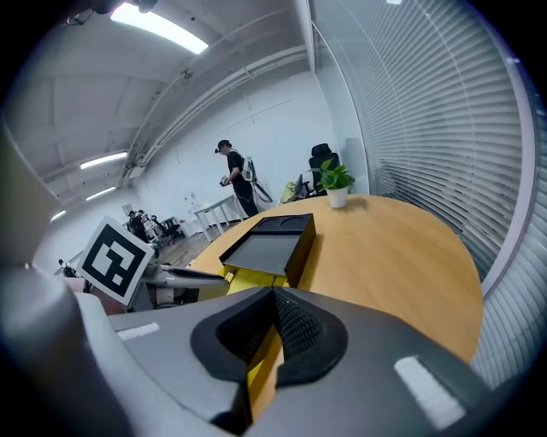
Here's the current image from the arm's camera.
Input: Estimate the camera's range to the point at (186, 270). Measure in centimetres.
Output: 17.8 cm
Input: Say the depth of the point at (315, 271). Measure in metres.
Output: 0.297 m
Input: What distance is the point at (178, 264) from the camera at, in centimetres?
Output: 214.2 cm
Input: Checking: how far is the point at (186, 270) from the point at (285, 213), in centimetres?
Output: 59.7 cm
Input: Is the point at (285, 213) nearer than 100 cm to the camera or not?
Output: yep
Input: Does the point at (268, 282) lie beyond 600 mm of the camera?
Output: nope
